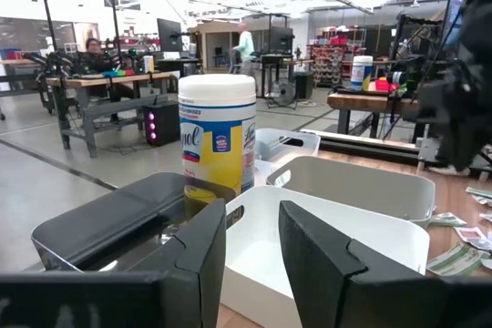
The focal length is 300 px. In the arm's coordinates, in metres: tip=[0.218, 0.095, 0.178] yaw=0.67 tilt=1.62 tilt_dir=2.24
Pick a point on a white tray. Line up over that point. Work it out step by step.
White tray: at (257, 294)
Spot straight below the gripper: below the picture
Error right in the picture ≈ 0.014 m
Error up in the picture ≈ 0.119 m
Picture right, in the arm's axes = (cos(yaw), sin(yaw)) = (cos(0.67), sin(0.67)) = (0.784, 0.621)
Picture up, in the arm's axes = (-sin(yaw), cos(yaw)) = (-0.621, 0.784)
Move = error right × picture right + error up × picture up = 0.014 × (0.784, 0.621) + 0.119 × (-0.621, 0.784) = (-0.063, 0.102) m
Target = tip + move = (0.218, 0.095) + (-0.063, 0.102) = (0.155, 0.197) m
Length of the move = √((-0.063)² + 0.102²) = 0.120 m
Lined up before moving (within 0.02 m)? 0.120 ≥ 0.02, so no
